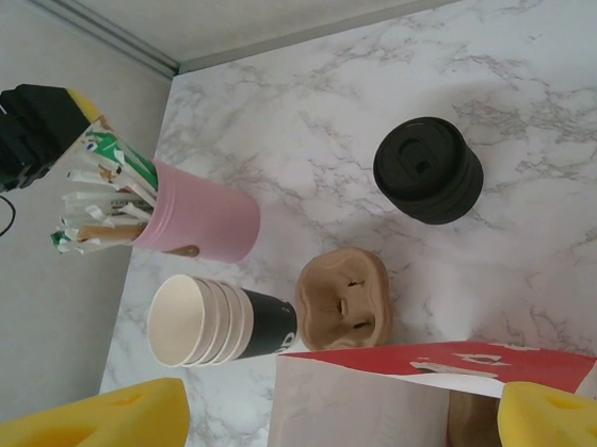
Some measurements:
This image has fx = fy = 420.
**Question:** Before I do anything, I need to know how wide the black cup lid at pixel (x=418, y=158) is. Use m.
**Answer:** 0.084 metres

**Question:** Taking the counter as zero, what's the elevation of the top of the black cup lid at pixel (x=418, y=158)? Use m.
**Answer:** 0.081 metres

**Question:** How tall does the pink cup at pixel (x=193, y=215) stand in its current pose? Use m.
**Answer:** 0.148 metres

